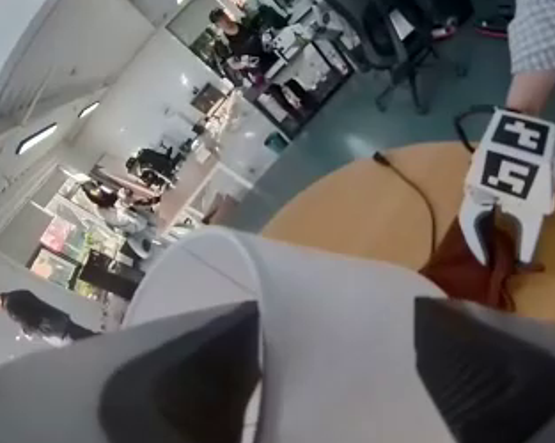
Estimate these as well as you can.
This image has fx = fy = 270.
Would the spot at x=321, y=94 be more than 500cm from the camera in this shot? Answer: no
